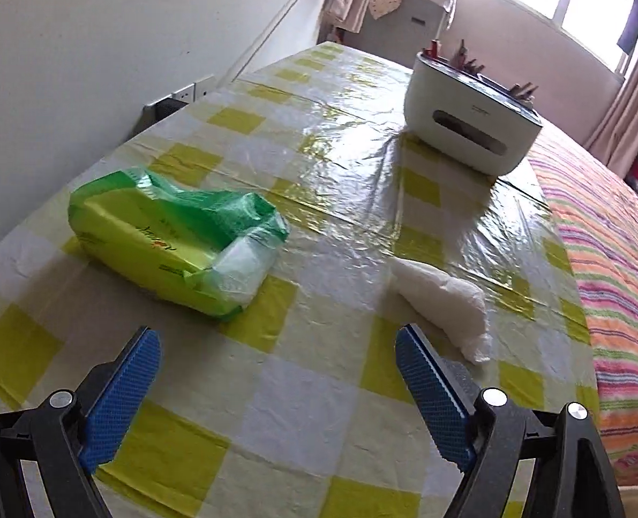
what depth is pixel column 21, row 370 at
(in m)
0.125 metres
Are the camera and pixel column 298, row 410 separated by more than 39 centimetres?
no
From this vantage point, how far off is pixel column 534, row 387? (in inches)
8.5 inches
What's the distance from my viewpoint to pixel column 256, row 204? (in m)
0.224 metres
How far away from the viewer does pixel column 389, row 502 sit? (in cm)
14.3 centimetres
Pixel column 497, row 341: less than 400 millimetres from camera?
yes
